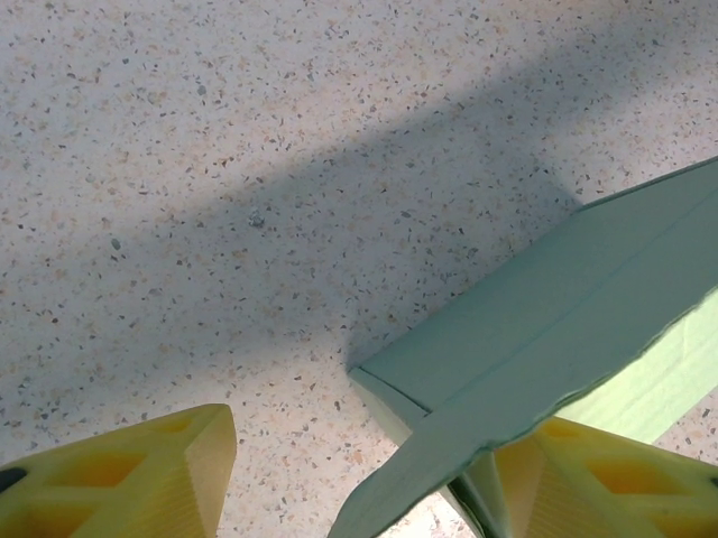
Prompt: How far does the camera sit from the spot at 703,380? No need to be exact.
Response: About 12 cm.

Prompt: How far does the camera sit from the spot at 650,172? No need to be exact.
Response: About 24 cm.

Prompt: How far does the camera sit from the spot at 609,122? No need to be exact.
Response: About 24 cm.

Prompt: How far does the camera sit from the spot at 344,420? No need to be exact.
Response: About 20 cm.

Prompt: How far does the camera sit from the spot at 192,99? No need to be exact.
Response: About 21 cm.

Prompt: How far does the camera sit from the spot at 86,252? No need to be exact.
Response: About 20 cm.

